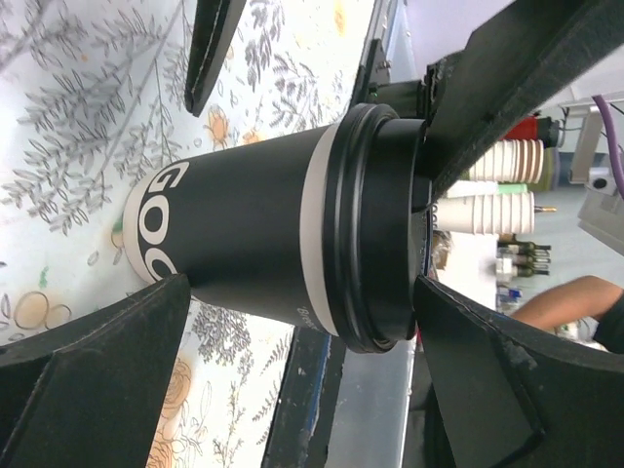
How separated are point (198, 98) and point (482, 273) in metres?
2.567

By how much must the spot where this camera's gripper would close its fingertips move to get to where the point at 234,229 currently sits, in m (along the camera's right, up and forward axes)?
(-0.022, 0.021, -0.023)

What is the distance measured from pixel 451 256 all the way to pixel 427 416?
1649mm

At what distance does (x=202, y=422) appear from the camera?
21.3 centimetres

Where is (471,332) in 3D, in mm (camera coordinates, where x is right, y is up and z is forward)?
(43, -25, 98)

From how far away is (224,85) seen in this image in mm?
224

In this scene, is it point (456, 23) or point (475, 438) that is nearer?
point (475, 438)

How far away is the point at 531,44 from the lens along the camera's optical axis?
4.09 inches

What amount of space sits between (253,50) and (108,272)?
17.1 centimetres

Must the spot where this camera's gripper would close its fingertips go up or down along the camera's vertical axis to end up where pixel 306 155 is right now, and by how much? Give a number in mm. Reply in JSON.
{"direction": "up", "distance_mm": 43}

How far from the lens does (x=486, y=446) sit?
3.56 inches

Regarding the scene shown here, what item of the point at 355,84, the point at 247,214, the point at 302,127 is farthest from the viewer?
the point at 355,84

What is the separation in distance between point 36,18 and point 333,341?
33.8 cm

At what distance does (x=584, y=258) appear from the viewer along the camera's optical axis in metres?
2.359

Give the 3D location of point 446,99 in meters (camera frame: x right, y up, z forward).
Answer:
(0.051, 0.050, 0.138)

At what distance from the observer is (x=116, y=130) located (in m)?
0.161

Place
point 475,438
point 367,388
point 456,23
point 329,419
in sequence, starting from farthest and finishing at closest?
point 456,23
point 367,388
point 329,419
point 475,438

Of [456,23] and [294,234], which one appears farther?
[456,23]

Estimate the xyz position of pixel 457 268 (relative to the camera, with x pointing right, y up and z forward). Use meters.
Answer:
(0.976, -0.197, 2.426)

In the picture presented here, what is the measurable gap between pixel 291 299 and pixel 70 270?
88 mm

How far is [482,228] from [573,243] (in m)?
2.082

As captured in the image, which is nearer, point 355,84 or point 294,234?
point 294,234

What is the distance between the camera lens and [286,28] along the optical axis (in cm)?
28.8

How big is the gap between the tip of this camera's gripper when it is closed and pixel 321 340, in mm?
229

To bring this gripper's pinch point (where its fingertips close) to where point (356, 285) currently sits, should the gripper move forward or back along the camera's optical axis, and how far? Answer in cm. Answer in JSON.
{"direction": "back", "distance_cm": 4.2}

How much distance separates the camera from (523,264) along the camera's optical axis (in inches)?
95.91

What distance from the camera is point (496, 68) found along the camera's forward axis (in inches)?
4.53
